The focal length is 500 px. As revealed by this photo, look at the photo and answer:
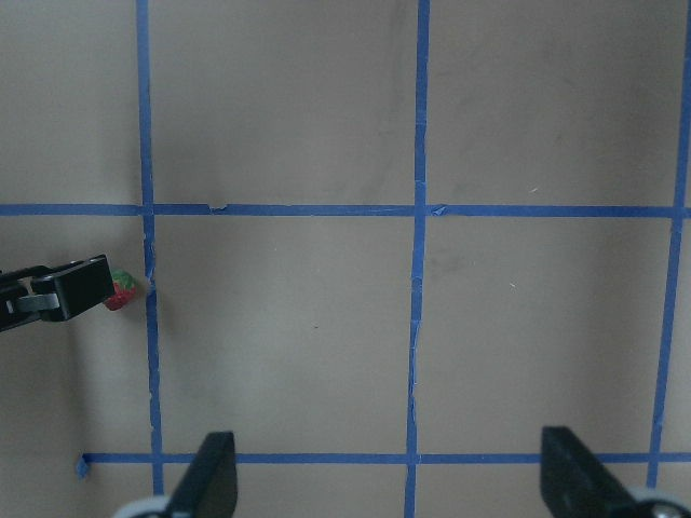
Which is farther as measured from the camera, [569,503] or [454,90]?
[454,90]

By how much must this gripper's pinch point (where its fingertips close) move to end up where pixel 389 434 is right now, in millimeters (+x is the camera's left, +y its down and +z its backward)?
(-28, 110, -323)

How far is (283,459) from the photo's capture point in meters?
0.486

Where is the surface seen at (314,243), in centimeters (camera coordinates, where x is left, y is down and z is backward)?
(2.9, -1.5, -45.5)

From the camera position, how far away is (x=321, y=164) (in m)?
0.445

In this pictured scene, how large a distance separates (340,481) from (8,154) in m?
0.429

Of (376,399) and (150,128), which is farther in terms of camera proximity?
(376,399)

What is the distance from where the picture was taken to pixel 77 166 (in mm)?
443

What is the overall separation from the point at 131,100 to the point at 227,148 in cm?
9.1

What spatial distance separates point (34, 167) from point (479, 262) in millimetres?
408

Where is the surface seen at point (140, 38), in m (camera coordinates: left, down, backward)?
(0.176, -0.190, -0.428)

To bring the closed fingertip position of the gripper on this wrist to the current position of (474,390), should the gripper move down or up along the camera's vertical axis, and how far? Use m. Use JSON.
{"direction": "down", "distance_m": 0.066}

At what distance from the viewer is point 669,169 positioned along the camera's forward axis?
0.449 meters

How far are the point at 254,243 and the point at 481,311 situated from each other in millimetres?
218

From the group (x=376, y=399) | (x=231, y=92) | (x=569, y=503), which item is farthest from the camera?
(x=376, y=399)

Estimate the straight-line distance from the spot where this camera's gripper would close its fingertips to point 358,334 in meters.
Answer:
0.308

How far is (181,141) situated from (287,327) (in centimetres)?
19.1

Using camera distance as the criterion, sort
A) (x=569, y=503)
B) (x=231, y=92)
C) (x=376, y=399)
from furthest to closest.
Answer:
1. (x=376, y=399)
2. (x=231, y=92)
3. (x=569, y=503)

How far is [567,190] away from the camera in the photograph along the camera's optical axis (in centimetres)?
45.1

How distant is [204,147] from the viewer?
44.2 centimetres

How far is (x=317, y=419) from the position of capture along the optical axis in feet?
1.576

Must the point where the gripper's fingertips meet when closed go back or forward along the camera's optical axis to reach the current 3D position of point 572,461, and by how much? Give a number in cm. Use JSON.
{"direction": "back", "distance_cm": 3.5}

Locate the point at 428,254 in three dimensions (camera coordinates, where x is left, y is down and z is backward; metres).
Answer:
(-0.074, -0.005, -0.458)

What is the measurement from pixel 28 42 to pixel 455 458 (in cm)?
53.8

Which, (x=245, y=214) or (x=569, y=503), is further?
(x=245, y=214)

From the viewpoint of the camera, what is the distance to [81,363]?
470 mm

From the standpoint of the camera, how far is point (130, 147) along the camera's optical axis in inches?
17.37
